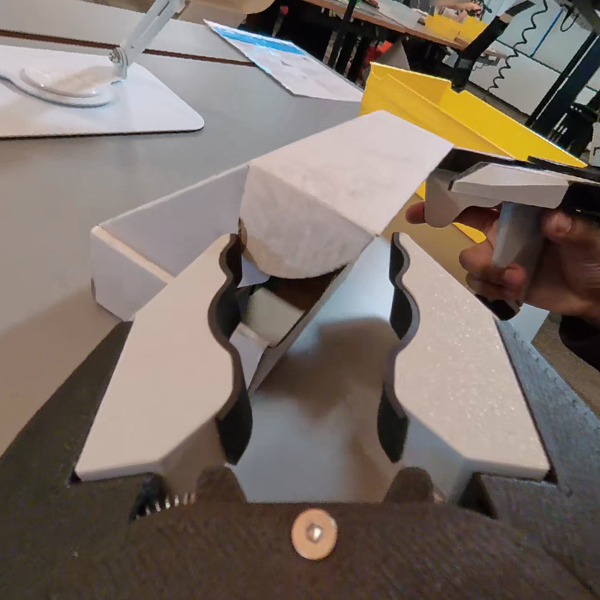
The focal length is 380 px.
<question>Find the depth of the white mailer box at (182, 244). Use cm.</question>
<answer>20.8</answer>
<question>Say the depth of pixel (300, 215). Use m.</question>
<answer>0.128</answer>
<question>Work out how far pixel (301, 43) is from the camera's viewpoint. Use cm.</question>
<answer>272.8</answer>
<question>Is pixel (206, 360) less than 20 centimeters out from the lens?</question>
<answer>yep</answer>
